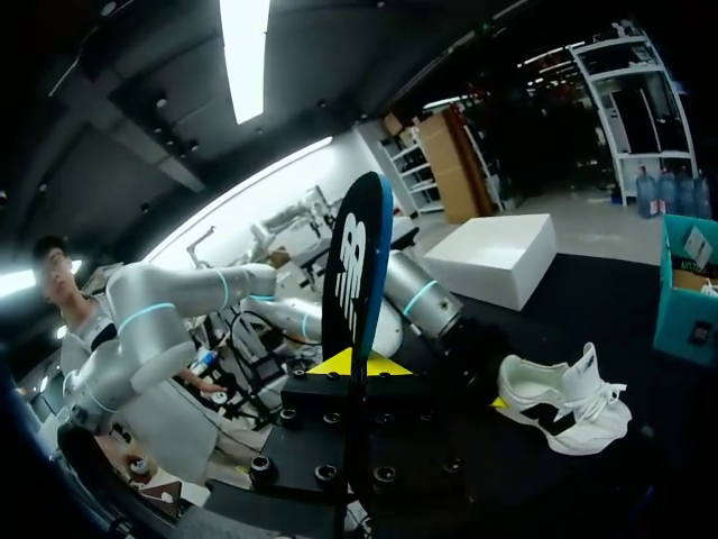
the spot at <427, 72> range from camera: 2.98 metres
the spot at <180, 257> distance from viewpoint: 4.00 metres
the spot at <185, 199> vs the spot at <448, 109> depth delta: 1.09 metres
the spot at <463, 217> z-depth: 3.47 metres
